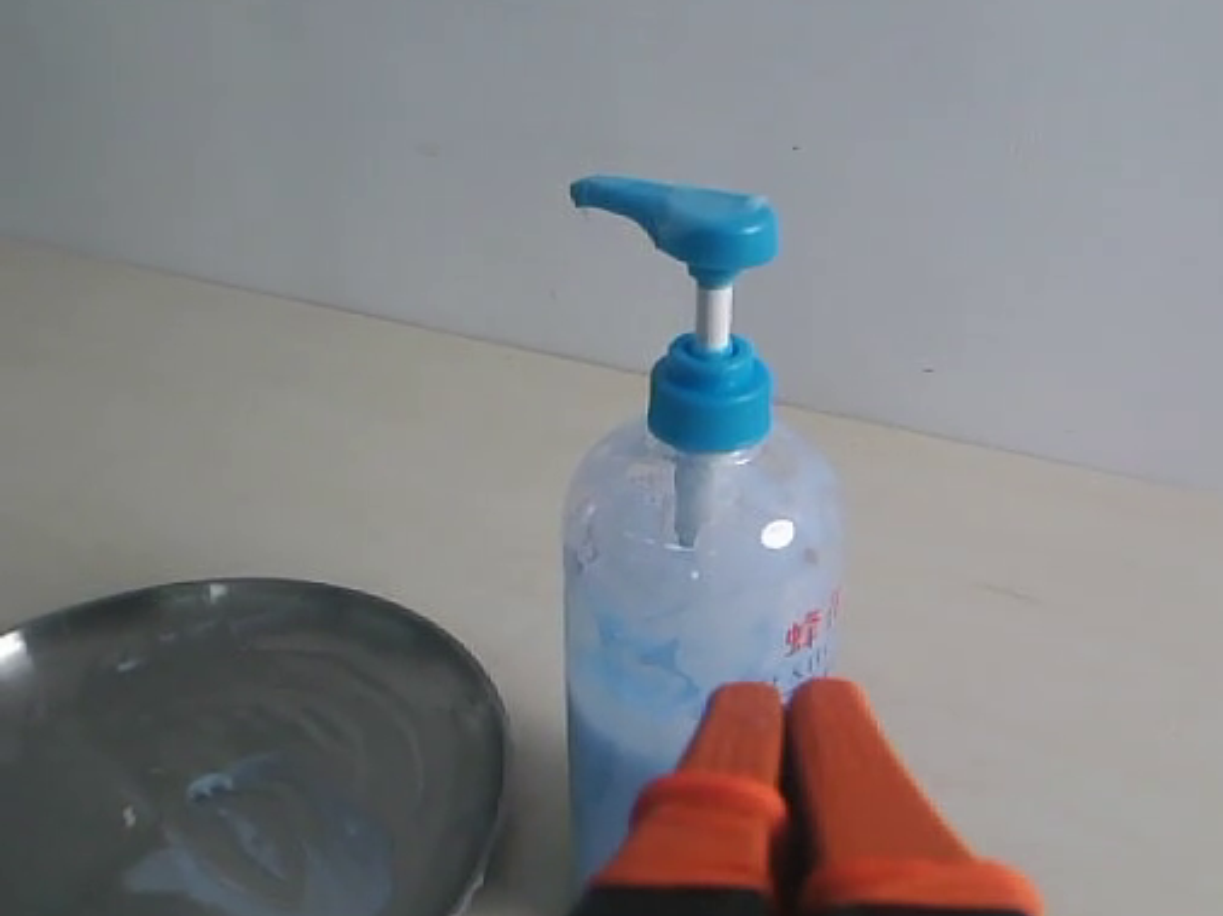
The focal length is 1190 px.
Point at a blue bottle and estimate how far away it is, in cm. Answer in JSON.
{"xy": [697, 564], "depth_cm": 33.5}
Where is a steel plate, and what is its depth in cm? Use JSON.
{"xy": [245, 806], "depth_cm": 46.1}
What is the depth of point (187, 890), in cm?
42.8
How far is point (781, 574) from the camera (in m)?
0.340
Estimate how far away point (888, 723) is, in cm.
52.2
